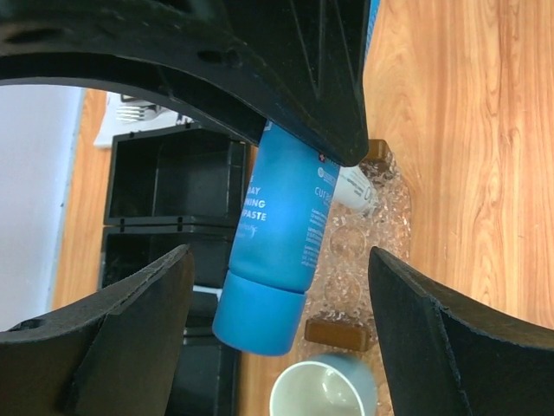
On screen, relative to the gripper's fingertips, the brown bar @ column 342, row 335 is lower.
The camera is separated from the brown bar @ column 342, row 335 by 32.7 cm.
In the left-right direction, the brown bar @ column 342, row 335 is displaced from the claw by 5.2 cm to the right.
